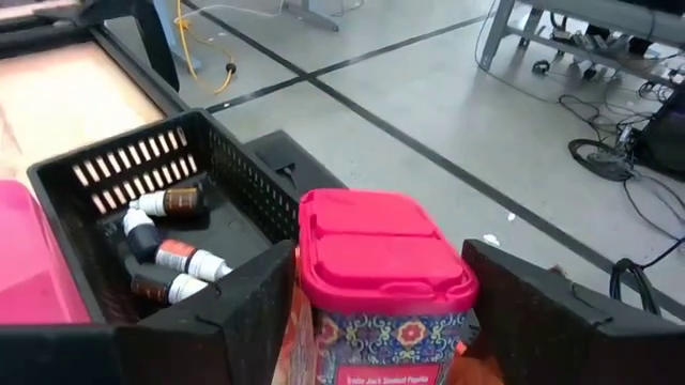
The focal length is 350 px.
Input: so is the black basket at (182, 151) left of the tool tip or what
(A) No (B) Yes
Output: (B)
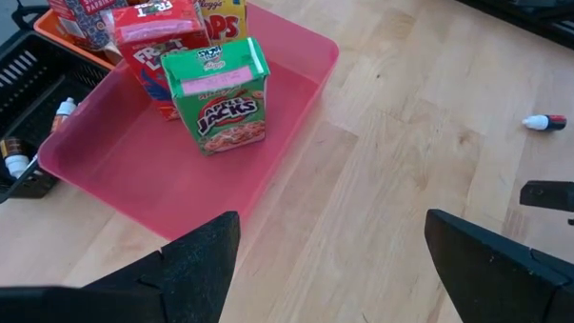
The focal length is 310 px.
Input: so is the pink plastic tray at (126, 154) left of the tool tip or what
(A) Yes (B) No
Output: (A)
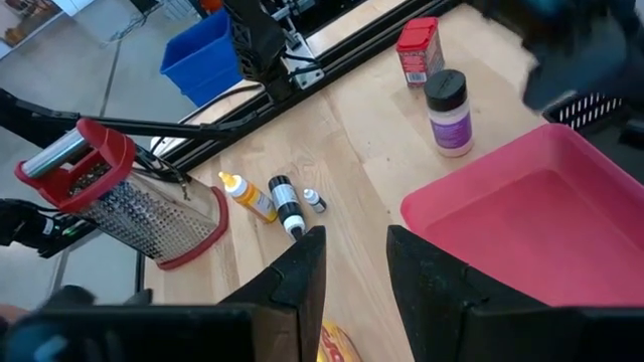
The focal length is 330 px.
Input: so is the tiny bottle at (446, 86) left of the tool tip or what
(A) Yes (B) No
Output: (B)
